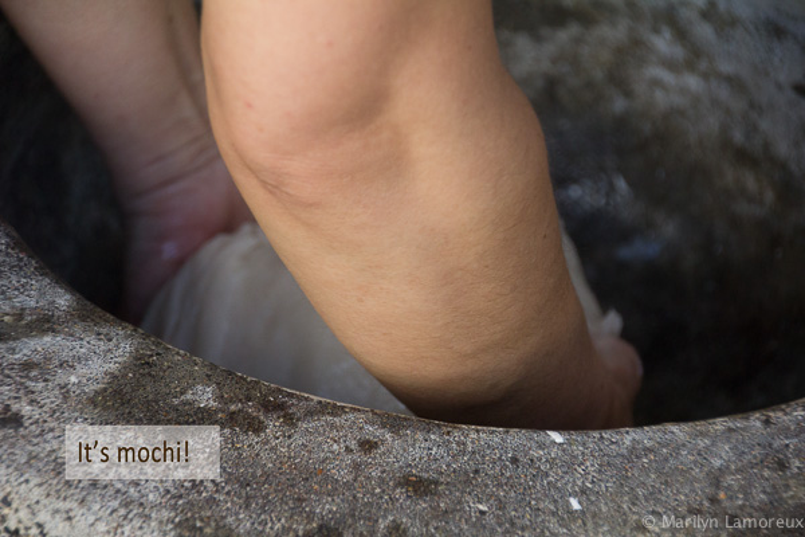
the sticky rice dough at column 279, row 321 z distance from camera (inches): 23.5
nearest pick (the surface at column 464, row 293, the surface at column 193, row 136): surface at column 464, row 293
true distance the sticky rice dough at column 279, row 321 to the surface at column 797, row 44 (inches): 14.9
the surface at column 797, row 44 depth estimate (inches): 28.1
